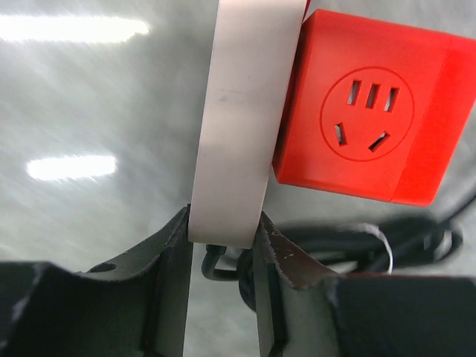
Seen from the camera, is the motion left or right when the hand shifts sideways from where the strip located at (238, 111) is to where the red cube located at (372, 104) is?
right

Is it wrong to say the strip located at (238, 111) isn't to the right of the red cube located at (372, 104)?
no

